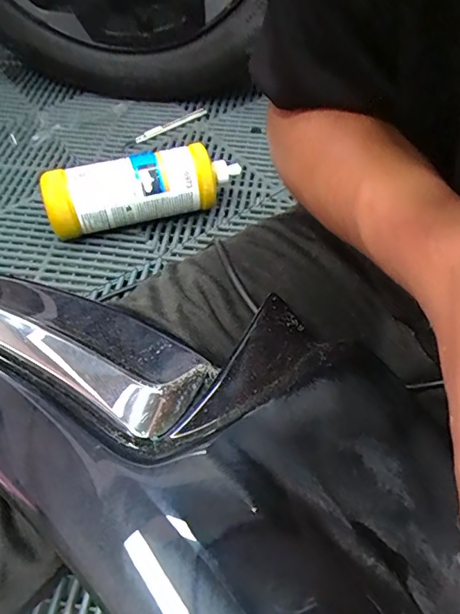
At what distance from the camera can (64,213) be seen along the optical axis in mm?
556

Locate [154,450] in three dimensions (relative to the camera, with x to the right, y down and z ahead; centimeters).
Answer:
(-4.3, 8.1, 26.8)

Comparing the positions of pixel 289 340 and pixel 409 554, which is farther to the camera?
pixel 289 340

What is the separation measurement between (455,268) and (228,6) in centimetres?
63.6

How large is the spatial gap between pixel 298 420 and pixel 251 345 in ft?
0.198

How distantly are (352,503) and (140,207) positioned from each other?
17.38 inches

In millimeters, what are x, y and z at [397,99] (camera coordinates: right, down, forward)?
(91, -113, 260)

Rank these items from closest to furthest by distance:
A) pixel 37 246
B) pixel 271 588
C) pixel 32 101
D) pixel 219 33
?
pixel 271 588 → pixel 37 246 → pixel 219 33 → pixel 32 101

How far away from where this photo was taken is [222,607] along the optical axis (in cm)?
21.6

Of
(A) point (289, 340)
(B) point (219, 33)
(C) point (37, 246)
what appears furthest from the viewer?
(B) point (219, 33)

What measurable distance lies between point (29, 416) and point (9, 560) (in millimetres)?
124

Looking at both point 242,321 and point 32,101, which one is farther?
point 32,101

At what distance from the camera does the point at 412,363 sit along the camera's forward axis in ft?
1.298

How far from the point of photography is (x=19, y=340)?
0.322m

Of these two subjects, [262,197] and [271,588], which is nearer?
[271,588]

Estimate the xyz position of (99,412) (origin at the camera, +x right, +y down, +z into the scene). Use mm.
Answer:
(-80, 64, 291)

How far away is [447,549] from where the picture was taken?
25.3 cm

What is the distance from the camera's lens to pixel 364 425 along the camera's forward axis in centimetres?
29.2

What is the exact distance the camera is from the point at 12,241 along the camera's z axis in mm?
614

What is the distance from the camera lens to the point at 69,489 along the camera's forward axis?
0.254 m

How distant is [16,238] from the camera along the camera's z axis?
0.619 m

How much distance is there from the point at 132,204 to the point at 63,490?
0.395 meters

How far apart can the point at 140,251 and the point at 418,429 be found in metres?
0.417
